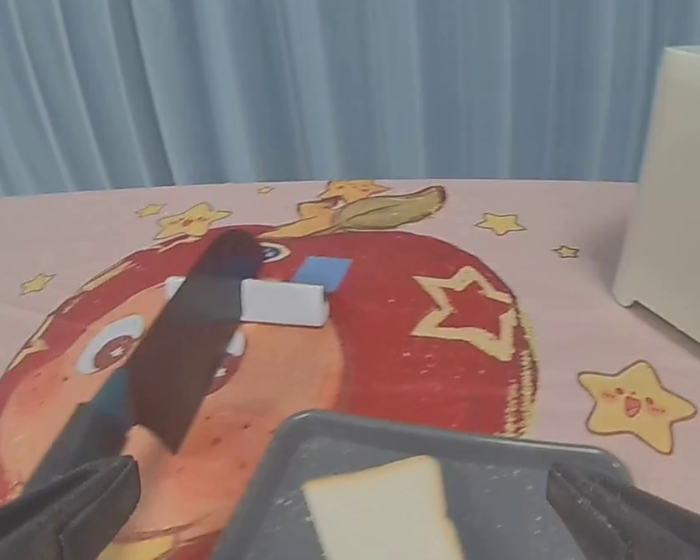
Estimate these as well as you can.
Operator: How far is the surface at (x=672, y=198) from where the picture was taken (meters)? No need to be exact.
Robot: 0.20 m
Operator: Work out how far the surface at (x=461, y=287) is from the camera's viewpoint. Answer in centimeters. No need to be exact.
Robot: 29 cm
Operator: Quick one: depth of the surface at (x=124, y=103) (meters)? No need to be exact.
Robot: 0.99 m
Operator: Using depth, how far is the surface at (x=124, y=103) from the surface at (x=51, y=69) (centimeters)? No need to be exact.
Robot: 32 cm
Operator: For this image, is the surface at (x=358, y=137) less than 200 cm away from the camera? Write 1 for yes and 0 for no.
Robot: 1
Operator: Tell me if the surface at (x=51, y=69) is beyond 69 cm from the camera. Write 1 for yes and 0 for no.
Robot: 1
